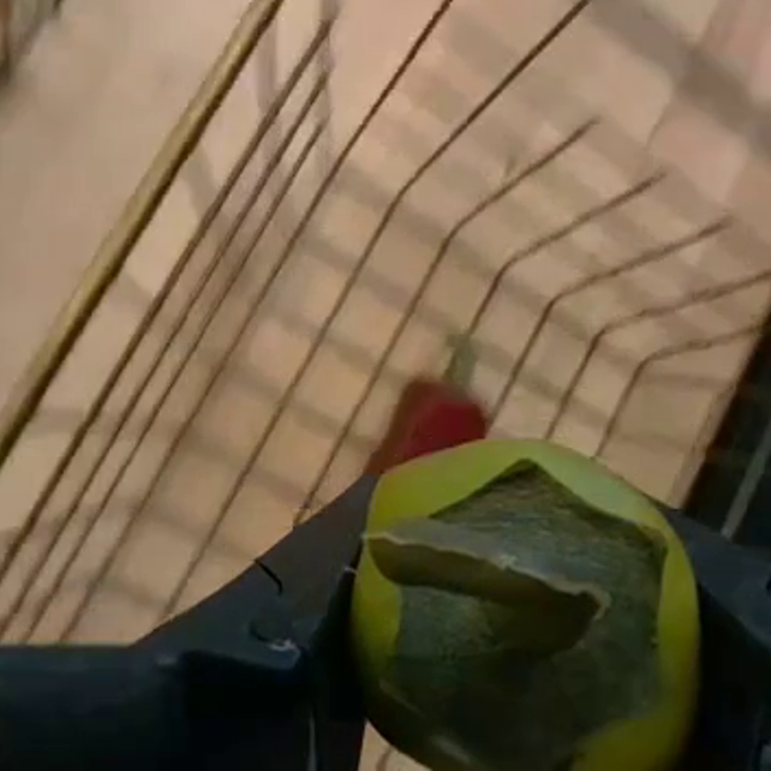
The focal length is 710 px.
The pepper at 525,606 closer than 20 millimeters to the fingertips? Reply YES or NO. NO.
